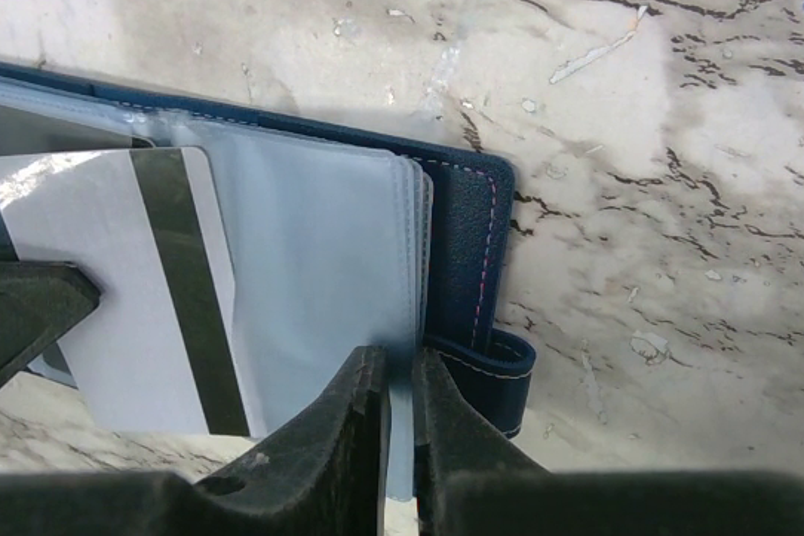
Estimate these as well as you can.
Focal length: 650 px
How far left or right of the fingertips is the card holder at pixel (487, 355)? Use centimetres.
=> right 2.0 centimetres
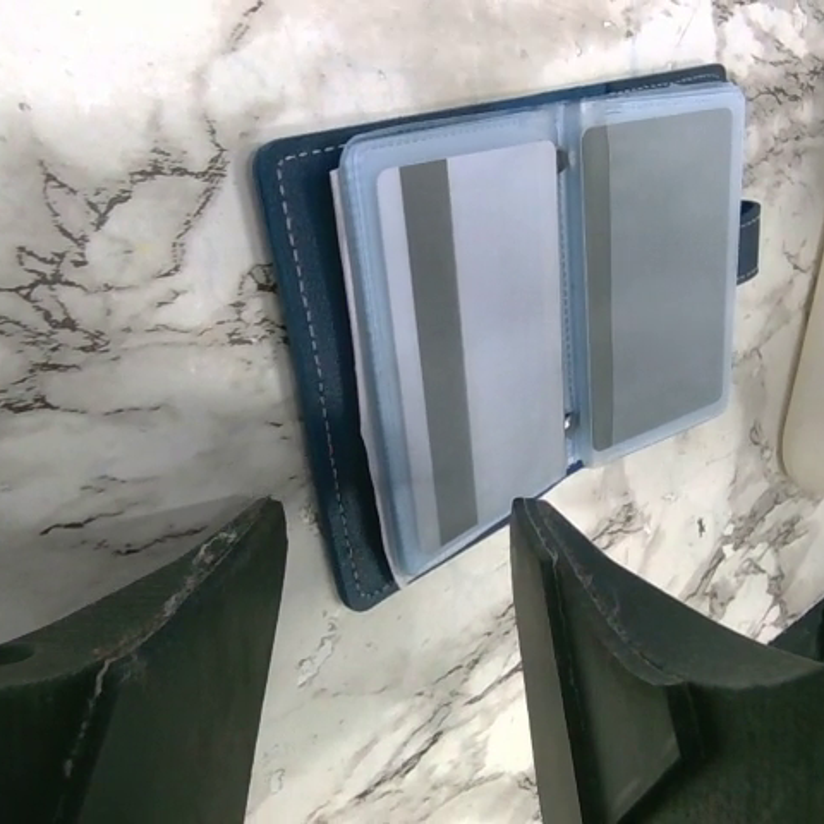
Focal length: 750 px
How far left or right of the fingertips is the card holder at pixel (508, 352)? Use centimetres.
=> right 2.4 centimetres
